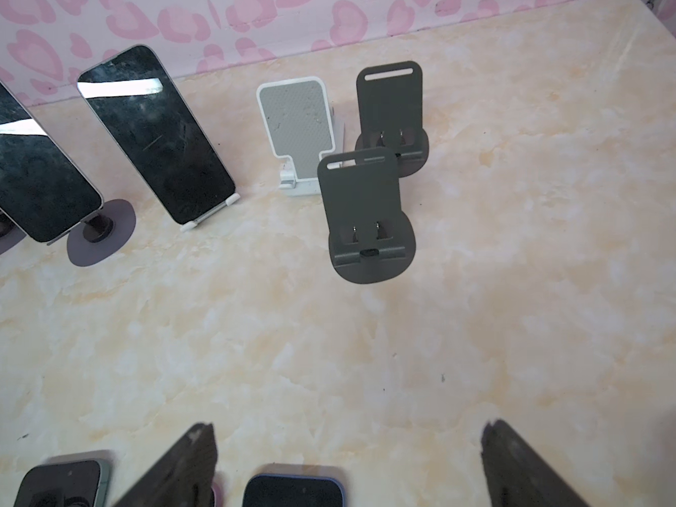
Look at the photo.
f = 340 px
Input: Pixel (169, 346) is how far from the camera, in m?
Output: about 0.316 metres
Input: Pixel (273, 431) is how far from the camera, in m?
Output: about 0.264 metres
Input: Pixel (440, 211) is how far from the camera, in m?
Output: about 0.331 metres
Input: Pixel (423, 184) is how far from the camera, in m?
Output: about 0.350 metres
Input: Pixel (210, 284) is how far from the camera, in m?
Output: about 0.341 metres
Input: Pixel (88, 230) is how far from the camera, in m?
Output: about 0.402 metres
